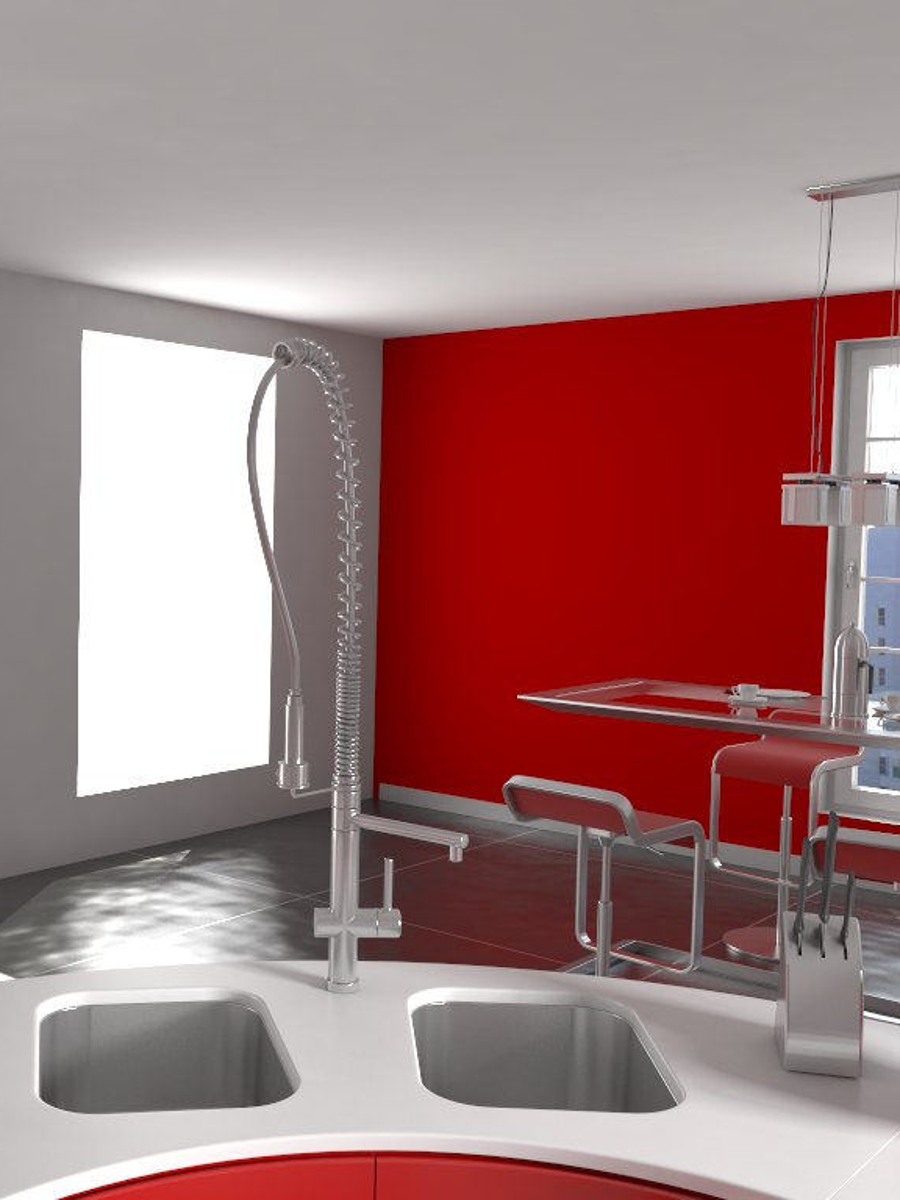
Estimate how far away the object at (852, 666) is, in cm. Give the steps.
Opposite edges: (853, 624), (851, 719)
Real span ≈ 28.7 cm
Apparent span = √((853 − 851)² + (719 − 624)²) = 95 px
Focal length ≈ 1390 px
Distance = focal length × real span ÷ apparent span = 1390 × 28.7 ÷ 95 = 419.9 cm
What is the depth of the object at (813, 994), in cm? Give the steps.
Opposite edges: (813, 911), (809, 1072)
Real span ≈ 20.6 cm
Apparent span = √((813 − 809)² + (1072 − 911)²) = 161 px
Distance = focal length × real span ÷ apparent span = 1390 × 20.6 ÷ 161 = 177.9 cm
